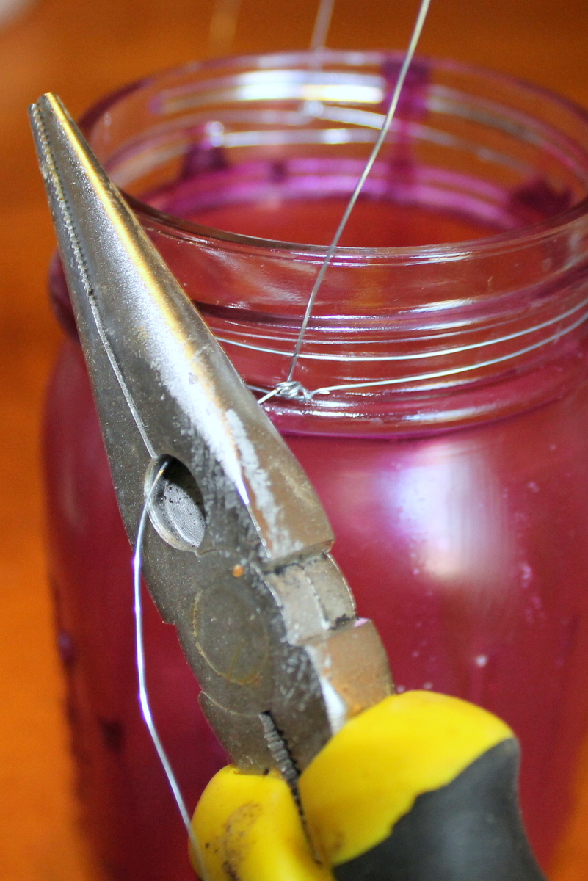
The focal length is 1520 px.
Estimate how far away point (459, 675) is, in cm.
19.7
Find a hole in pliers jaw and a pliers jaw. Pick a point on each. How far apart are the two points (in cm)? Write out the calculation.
Hole in pliers jaw: pixel (178, 506), depth: about 16.8 cm
Pliers jaw: pixel (211, 485), depth: about 15.9 cm
Difference in the image plane: about 0.5 cm
Depth difference = 16.8 - 15.9 = 0.9 cm
Distance = sqrt(difference in the image plane^2 + depth difference^2) = sqrt(0.5^2 + 0.9^2) = 1.0 cm
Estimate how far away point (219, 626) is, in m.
0.161
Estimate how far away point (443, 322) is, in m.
0.183
